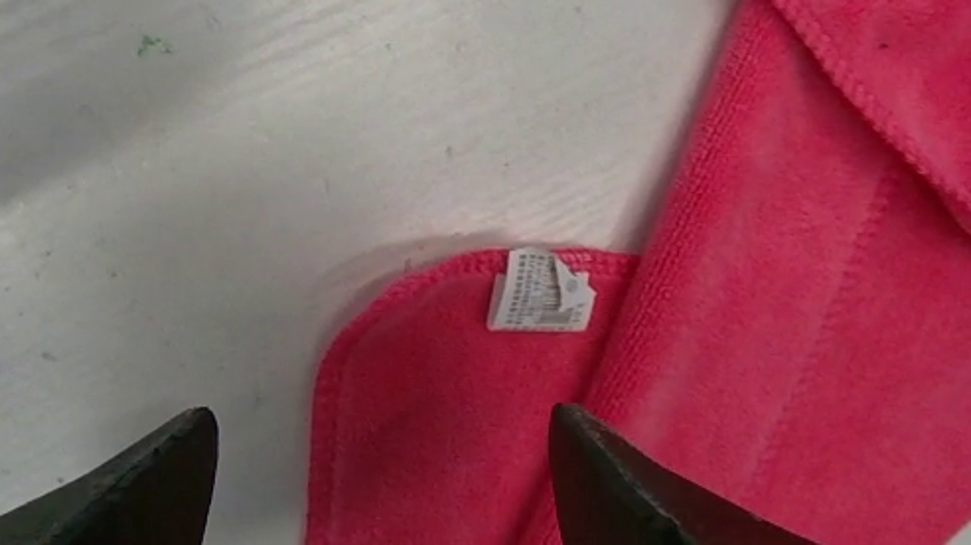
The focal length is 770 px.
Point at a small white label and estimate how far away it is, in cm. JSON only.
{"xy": [539, 295], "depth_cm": 17.5}
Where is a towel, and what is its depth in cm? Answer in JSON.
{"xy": [820, 344], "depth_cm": 19.8}
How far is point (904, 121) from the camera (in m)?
0.182
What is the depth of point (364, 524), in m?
0.180
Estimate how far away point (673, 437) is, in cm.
18.7
